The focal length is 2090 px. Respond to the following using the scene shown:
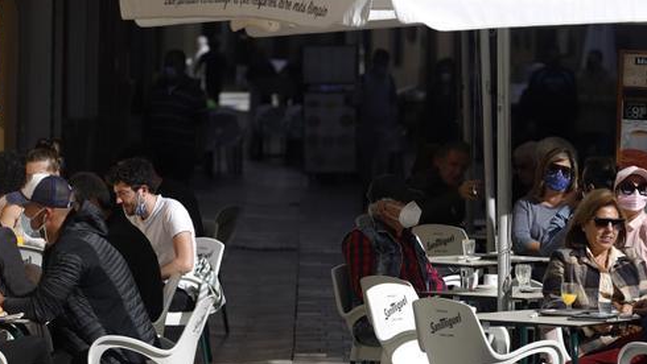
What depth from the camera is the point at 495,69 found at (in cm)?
996

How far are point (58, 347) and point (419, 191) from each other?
429 cm

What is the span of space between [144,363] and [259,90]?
28973 millimetres

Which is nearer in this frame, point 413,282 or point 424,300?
point 424,300

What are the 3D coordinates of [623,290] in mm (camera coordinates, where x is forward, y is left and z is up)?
(9360, -1347, -489)

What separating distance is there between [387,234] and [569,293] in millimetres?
1185

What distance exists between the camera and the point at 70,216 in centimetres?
884

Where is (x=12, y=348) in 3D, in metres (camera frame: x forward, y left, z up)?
(8.51, 1.25, -0.67)

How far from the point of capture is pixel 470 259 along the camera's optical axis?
37.2 ft

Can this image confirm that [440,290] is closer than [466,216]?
Yes

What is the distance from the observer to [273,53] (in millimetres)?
76038

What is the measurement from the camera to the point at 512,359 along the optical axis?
26.9ft

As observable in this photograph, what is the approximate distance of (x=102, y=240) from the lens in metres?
8.83

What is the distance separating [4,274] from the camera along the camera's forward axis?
947 centimetres

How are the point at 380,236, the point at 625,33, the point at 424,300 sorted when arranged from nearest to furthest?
the point at 424,300
the point at 380,236
the point at 625,33

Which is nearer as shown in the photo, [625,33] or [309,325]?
[309,325]

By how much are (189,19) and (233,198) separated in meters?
17.8

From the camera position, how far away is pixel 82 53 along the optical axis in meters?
24.4

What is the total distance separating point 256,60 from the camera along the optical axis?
37.4m

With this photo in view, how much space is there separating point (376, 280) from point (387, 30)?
46.7m

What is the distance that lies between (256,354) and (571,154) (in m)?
2.67

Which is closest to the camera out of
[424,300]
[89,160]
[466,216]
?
[424,300]

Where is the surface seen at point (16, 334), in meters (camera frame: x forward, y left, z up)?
(9.13, 1.33, -0.66)
